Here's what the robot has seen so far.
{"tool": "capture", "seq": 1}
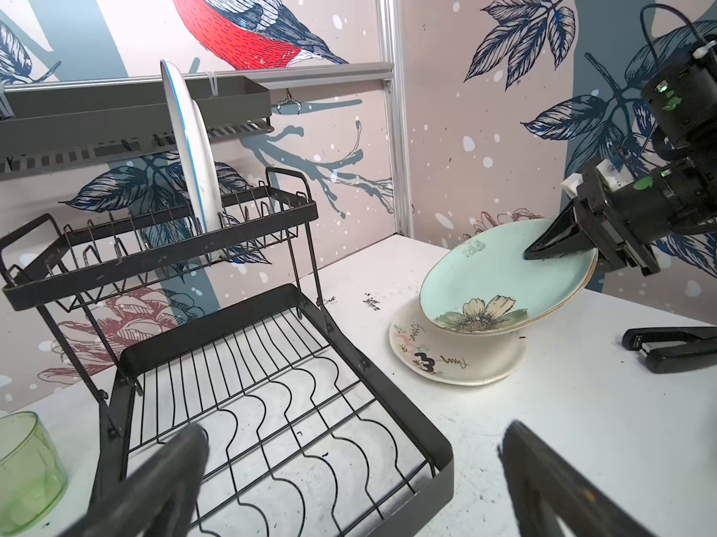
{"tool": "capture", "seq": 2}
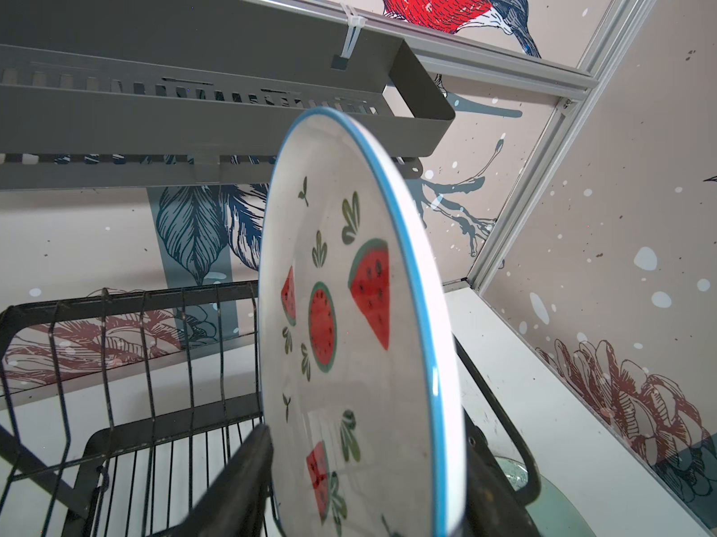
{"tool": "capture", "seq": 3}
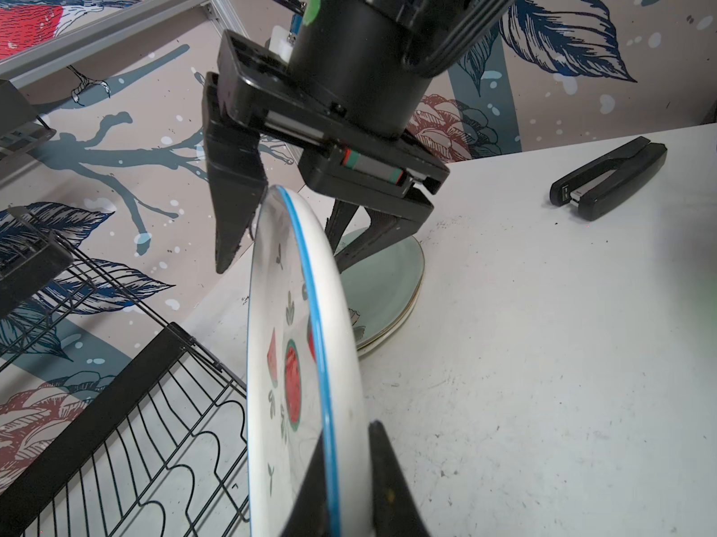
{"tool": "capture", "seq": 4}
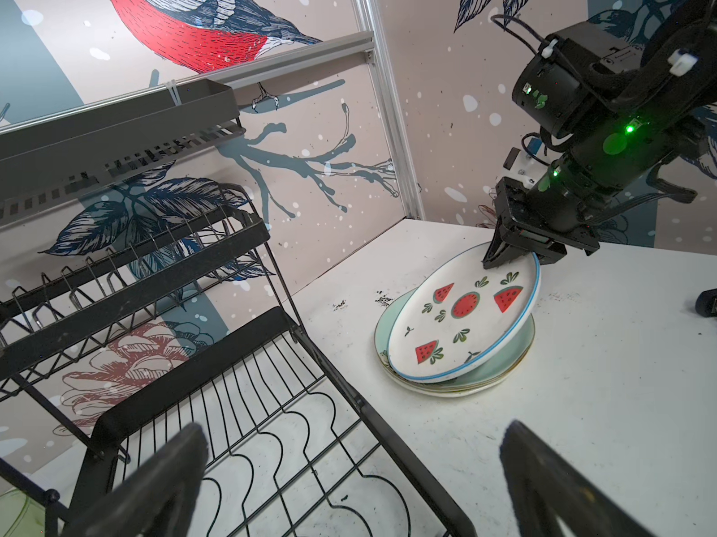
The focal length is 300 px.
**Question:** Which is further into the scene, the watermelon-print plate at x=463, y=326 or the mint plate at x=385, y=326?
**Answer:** The mint plate.

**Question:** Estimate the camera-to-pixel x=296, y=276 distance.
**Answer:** 73 cm.

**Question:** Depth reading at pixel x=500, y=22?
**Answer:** 50 cm.

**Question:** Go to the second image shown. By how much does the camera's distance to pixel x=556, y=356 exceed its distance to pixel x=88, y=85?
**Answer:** 44 cm.

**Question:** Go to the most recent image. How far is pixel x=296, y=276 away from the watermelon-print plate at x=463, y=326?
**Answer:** 45 cm.

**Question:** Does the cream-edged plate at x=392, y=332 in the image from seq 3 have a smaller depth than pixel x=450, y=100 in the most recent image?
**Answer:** Yes.

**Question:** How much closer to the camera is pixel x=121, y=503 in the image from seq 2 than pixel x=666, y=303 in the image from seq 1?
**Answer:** 23 cm.

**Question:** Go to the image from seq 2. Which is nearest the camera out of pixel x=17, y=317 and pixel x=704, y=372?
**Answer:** Pixel x=17, y=317.

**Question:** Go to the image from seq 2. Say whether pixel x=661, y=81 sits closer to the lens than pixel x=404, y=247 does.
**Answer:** No.

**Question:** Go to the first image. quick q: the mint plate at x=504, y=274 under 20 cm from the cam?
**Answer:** No.

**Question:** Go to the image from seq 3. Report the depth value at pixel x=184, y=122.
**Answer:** 60 cm.

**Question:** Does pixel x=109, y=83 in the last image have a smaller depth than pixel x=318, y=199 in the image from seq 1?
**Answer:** Yes.

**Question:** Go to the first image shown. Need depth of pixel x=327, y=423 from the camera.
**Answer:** 37 cm.

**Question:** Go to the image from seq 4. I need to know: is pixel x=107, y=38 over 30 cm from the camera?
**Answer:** Yes.

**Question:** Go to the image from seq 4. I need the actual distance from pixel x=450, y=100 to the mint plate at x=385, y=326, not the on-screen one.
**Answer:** 48 cm.

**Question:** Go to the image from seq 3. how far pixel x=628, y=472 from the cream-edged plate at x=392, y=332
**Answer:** 20 cm.

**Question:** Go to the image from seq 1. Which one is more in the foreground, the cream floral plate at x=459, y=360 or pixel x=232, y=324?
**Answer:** The cream floral plate at x=459, y=360.

